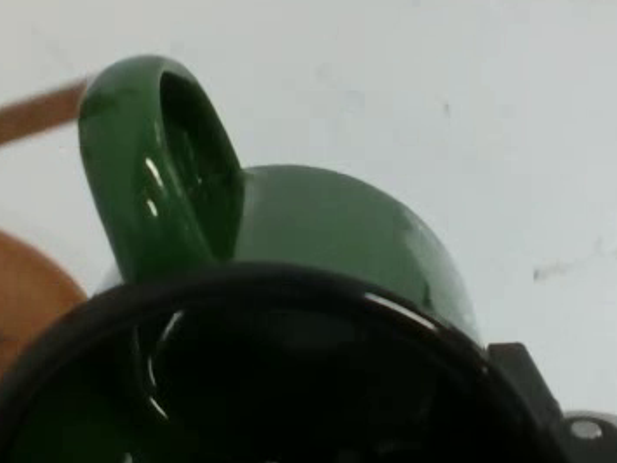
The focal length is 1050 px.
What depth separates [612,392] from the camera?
0.432m

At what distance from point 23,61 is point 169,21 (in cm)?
7.4

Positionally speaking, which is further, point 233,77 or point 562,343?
point 233,77

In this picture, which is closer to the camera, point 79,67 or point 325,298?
point 325,298

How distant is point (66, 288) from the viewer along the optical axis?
1.278 feet

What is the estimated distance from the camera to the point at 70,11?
1.637 feet

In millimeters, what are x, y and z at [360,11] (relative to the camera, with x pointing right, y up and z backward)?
(26, 112, -541)

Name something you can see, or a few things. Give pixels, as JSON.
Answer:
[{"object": "green mug", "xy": [273, 322]}]

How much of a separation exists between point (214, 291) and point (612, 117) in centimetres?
43.1

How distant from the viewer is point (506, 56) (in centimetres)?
54.3

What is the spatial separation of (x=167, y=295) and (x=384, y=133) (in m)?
0.363

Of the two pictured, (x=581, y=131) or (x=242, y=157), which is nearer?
(x=242, y=157)

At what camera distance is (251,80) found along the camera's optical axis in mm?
497

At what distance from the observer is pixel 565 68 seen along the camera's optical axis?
0.547m

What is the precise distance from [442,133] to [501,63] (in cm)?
6.3

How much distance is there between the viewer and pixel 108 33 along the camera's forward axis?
19.50 inches

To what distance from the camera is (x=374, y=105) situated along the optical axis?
1.651ft

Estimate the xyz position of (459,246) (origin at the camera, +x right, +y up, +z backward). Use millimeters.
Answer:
(67, -7, -463)
